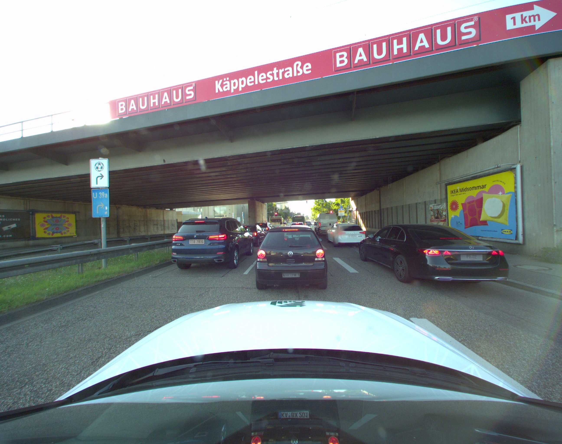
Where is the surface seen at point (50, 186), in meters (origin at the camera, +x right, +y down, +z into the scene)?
(-19.10, -2.71, 17.13)

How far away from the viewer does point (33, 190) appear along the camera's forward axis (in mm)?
18136

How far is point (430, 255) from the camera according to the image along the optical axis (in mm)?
4473

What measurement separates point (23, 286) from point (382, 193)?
22800 millimetres

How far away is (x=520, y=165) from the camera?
7.34 meters

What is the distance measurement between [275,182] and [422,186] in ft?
36.6

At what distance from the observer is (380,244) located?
6477 millimetres

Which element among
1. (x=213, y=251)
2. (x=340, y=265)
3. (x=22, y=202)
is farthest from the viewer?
(x=22, y=202)

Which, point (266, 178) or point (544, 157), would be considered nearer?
point (544, 157)

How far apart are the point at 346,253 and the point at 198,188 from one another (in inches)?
613

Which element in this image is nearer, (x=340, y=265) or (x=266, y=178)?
(x=340, y=265)

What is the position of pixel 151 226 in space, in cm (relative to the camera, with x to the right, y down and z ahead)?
(-2320, 94, 3662)

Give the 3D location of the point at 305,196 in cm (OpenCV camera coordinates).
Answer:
(310, -356, 3137)

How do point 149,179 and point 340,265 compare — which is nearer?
point 340,265

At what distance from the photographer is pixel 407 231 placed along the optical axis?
550 cm

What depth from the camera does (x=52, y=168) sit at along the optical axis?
14.5 metres

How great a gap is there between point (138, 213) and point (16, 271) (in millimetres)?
35137

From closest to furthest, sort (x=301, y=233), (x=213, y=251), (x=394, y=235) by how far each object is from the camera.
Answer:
(x=301, y=233) < (x=394, y=235) < (x=213, y=251)

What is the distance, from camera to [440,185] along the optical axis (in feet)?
39.1

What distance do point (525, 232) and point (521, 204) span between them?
3.20 ft

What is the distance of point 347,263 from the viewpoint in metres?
7.65

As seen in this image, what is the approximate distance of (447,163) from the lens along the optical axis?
11.2 m

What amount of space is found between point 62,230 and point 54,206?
2.69 meters
